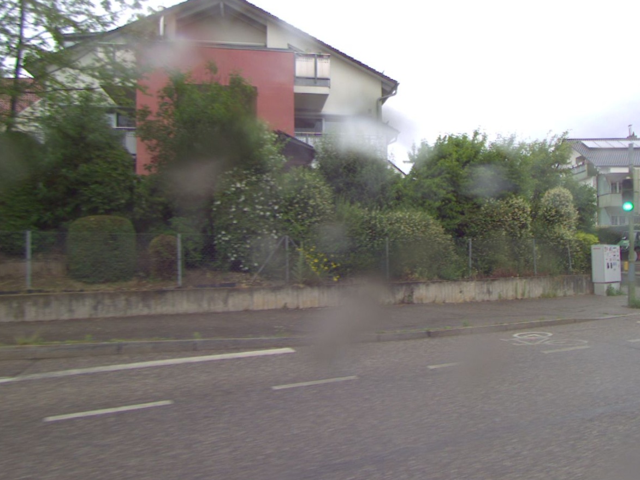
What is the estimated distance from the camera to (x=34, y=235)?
10.6 metres

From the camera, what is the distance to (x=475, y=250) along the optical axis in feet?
46.5

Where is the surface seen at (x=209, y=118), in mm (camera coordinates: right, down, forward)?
(-2086, -2229, 10350)

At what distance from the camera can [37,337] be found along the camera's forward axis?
6867 mm

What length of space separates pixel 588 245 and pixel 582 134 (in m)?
41.0

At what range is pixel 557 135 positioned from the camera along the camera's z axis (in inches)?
723

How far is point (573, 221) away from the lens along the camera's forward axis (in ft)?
61.3

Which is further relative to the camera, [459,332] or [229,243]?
[229,243]

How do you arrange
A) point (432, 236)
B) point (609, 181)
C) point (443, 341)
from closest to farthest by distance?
point (443, 341) → point (432, 236) → point (609, 181)

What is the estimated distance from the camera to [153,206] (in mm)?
11478

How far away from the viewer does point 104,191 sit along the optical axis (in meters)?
10.7

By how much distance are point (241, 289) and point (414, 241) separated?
4739 mm

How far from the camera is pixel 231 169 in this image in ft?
36.4

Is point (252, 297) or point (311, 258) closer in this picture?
point (252, 297)

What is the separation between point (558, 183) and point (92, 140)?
49.0 feet

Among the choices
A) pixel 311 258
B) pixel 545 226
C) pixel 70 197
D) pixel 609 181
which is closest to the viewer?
pixel 70 197

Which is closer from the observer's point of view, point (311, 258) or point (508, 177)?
point (311, 258)

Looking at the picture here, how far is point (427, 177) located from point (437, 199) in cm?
65

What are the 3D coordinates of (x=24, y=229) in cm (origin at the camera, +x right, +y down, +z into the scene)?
(-555, -19, 1046)

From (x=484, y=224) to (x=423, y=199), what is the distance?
1.74 metres

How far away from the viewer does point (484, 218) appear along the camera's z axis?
14.2 metres

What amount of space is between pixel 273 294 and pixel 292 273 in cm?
63

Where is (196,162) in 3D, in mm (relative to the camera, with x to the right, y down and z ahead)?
(-3095, -1873, 13730)
